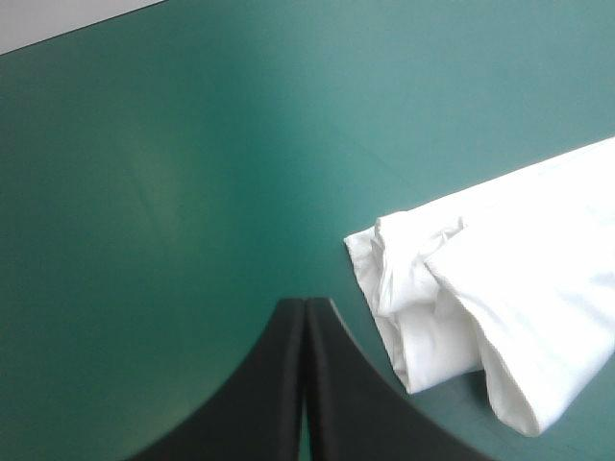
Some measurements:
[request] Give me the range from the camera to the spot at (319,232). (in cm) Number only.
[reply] 40.3
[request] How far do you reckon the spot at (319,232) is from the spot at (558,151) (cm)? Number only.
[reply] 20.6
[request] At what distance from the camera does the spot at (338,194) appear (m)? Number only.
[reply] 0.411
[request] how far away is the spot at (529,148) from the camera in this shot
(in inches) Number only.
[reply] 15.6
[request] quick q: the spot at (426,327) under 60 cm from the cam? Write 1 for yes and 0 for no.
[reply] 1
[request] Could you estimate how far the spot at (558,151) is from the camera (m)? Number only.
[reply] 0.391
